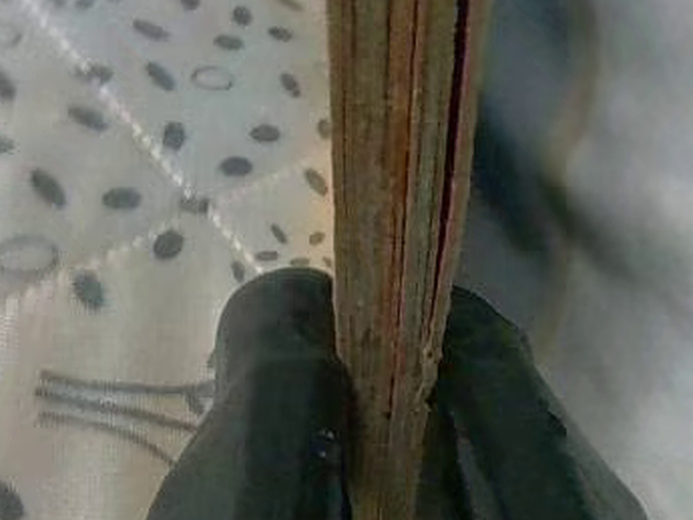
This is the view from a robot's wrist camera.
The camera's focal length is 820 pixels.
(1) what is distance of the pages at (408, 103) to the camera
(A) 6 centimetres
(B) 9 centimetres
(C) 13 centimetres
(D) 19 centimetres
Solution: (A)
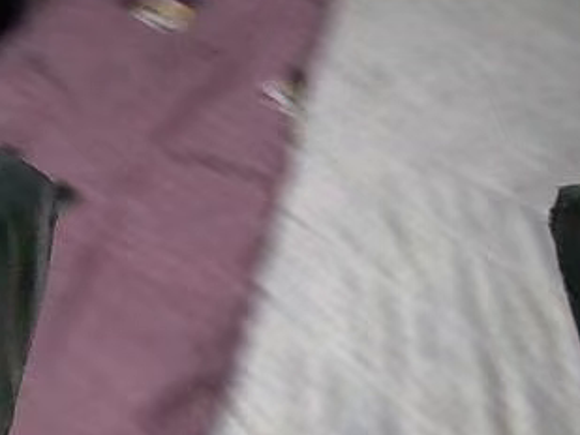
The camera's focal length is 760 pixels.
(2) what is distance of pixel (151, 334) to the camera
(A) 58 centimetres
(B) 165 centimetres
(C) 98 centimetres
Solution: (A)
